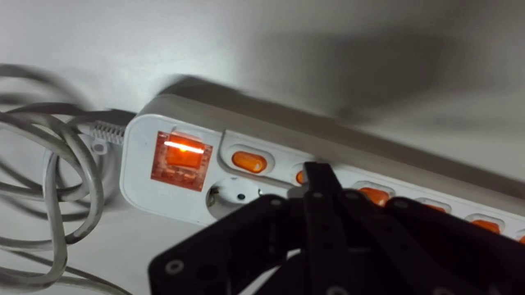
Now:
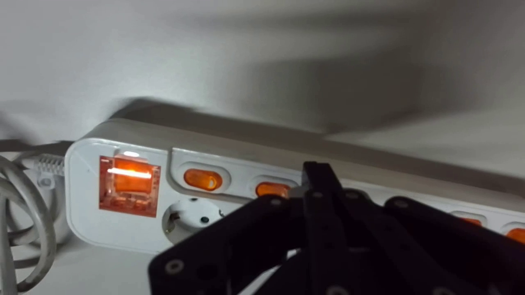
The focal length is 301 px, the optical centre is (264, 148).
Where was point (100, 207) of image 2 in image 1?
[151, 177]
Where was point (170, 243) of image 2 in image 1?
[211, 217]
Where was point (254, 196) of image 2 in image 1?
[294, 181]
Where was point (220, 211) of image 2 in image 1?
[259, 191]
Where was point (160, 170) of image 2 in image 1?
[211, 150]
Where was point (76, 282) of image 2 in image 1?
[112, 238]
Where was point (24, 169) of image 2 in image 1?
[79, 133]
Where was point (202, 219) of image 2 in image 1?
[238, 196]
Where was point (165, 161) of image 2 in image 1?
[218, 142]
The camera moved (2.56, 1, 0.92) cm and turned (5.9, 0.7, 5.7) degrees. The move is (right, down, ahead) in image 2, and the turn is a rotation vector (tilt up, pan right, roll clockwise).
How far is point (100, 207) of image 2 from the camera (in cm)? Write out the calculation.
In image 1: (151, 177)
Lens distortion: small
Without the rotation = (151, 177) rotated by (-5.9, -0.7, -5.7) degrees = (150, 220)
Disparity in x = 150 − 100 = 50 px
Pixels from centre = 150 − 264 = -114 px
Depth = (focal length × move right − pixels from centre × move ahead) ÷ disparity = (301 × 2.56 − (-114) × 0.92) ÷ 50 = (770.56 − (-104.88)) ÷ 50 = 875.44 ÷ 50 = 17.5 cm
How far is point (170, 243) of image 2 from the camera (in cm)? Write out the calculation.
In image 1: (211, 217)
Lens distortion: small
Without the rotation = (211, 217) rotated by (-5.9, -0.7, -5.7) degrees = (214, 256)
Disparity in x = 214 − 170 = 44 px
Pixels from centre = 214 − 264 = -50 px
Depth = (focal length × move right − pixels from centre × move ahead) ÷ disparity = (301 × 2.56 − (-50) × 0.92) ÷ 44 = (770.56 − (-46)) ÷ 44 = 816.56 ÷ 44 = 18.6 cm
